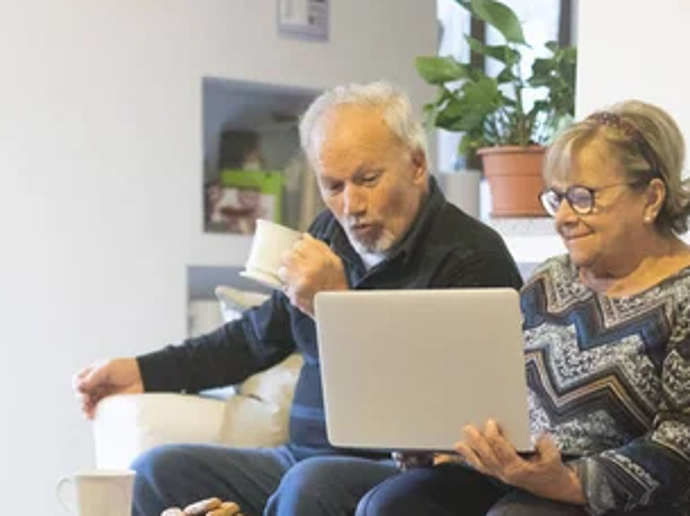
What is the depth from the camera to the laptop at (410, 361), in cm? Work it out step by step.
Edge pixels: (319, 371), (525, 371)
Actual size across the line of sight: about 27.8 cm
Apparent size = 525 - 319 = 206 px
Focal length: about 1750 px
Depth = focal length * actual size / apparent size = 1750 * 27.8 / 206 = 236.2 cm
